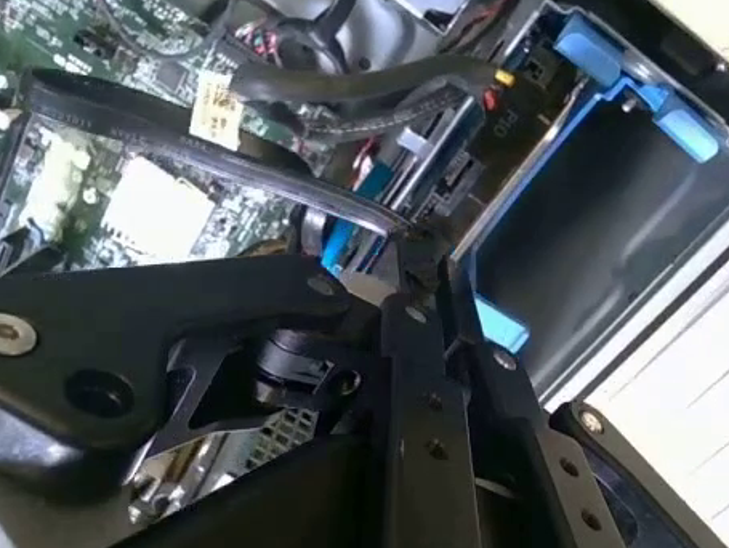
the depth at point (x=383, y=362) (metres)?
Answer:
around 0.098m
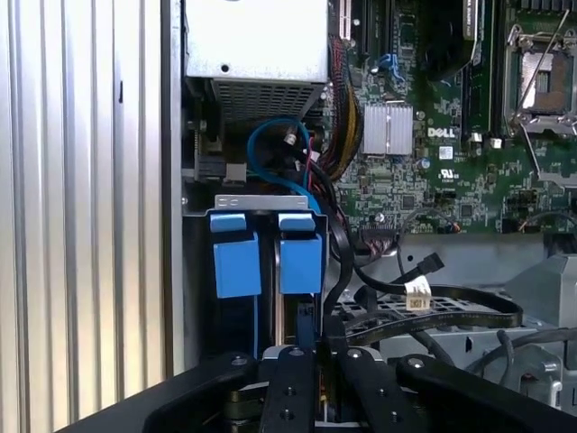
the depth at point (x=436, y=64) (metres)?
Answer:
around 0.275m
